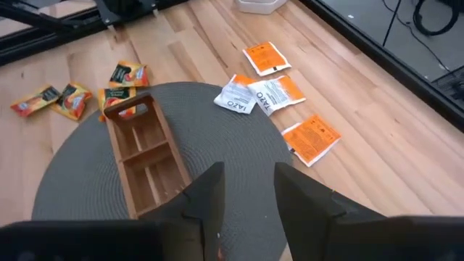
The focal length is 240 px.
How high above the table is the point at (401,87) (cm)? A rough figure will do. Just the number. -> 0
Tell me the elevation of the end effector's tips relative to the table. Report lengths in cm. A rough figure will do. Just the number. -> 22
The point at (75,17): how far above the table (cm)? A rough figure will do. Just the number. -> 2
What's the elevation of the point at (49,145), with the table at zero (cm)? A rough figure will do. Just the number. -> 0
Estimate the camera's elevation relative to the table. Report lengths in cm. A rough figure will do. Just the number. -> 32
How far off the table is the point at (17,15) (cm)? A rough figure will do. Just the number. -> 8
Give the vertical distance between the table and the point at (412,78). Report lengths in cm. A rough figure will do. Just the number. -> 2
